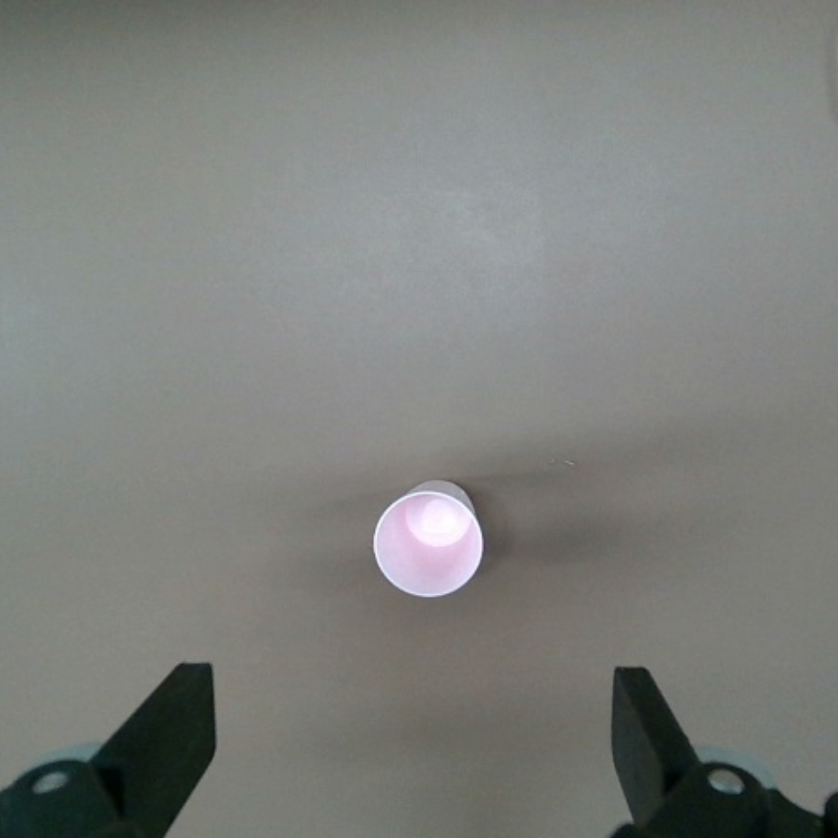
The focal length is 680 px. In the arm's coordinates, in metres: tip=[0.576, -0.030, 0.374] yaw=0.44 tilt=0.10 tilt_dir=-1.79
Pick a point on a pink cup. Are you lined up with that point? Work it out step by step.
Pink cup: at (428, 545)
Spot straight below the gripper: (476, 424)
Error right in the picture ≈ -0.039 m
Error up in the picture ≈ -0.098 m
Picture right, in the arm's axes = (cos(yaw), sin(yaw)) = (cos(0.44), sin(0.44)) = (0.905, 0.426)
Picture up, in the arm's axes = (-sin(yaw), cos(yaw)) = (-0.426, 0.905)
Move = error right × picture right + error up × picture up = -0.039 × (0.905, 0.426) + (-0.098) × (-0.426, 0.905) = (0.006, -0.105) m
Target = tip + move = (0.576, -0.030) + (0.006, -0.105) = (0.582, -0.135) m
Length of the move = √(0.006² + (-0.105)²) = 0.105 m
Lined up (within 0.02 m)? 0.105 ≥ 0.02, so no
